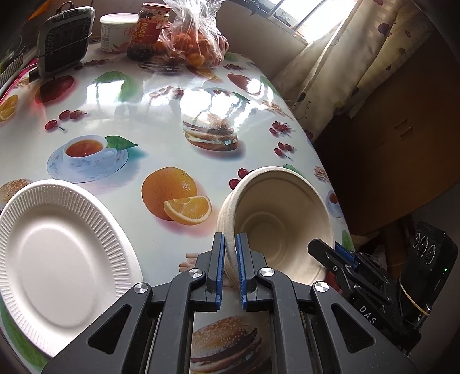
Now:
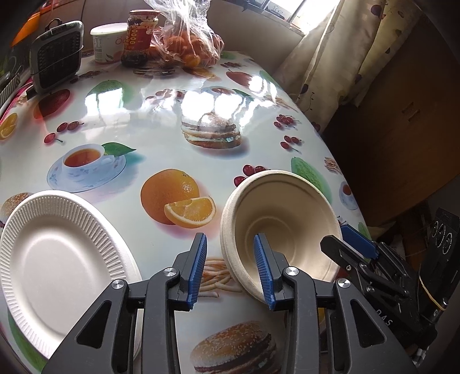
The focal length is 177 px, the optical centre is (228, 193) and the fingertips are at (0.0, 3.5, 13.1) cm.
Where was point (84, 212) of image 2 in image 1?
[88, 204]
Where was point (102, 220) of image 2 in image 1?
[106, 213]
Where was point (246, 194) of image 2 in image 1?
[247, 191]
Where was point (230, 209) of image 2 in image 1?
[231, 206]
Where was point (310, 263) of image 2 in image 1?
[301, 262]
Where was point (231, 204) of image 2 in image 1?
[233, 200]
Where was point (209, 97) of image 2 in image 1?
[206, 95]
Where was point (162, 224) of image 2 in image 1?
[161, 219]
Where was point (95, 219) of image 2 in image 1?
[99, 211]
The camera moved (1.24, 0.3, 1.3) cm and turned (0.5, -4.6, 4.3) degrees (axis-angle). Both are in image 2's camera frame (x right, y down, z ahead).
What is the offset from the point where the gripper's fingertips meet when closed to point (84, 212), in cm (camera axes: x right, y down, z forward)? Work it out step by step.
In image 1: (88, 204)
Lens distortion: too large to triangulate
Depth: about 11.2 cm
Right of the camera: about -12.1 cm
Down from the camera: about 1.6 cm
From the fingertips = (right, down, depth) - fingertips = (-12.1, 1.6, 11.2) - (0.0, 3.5, 13.1) = (-12.1, -1.9, -1.9) cm
If I closed now, would that point be between the fingertips? no
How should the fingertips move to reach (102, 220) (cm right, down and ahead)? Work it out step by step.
In image 1: (106, 213)
Lens distortion: too large to triangulate
Depth: about 11.8 cm
Right of the camera: about -10.4 cm
Down from the camera: about 2.3 cm
From the fingertips = (right, down, depth) - fingertips = (-10.4, 2.3, 11.8) - (0.0, 3.5, 13.1) = (-10.4, -1.2, -1.3) cm
If I closed now, would that point be between the fingertips? no
